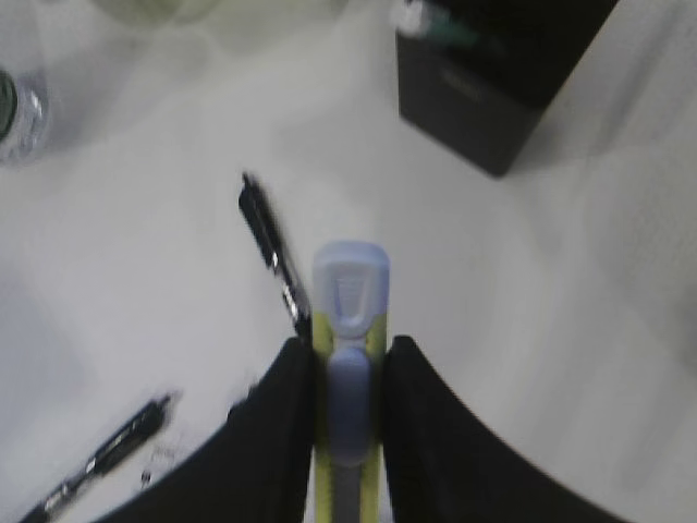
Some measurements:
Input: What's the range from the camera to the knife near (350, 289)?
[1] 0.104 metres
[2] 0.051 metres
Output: 1
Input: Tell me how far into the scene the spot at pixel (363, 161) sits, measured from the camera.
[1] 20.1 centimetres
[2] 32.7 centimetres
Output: 2
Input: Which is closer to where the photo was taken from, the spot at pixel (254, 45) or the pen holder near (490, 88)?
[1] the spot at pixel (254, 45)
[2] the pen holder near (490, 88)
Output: 2
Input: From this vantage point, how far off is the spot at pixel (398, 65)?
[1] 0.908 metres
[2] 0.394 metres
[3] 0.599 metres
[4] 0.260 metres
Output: 4
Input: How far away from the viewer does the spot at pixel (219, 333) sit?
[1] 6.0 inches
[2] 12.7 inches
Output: 2
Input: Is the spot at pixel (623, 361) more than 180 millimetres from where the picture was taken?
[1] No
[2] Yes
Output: 2
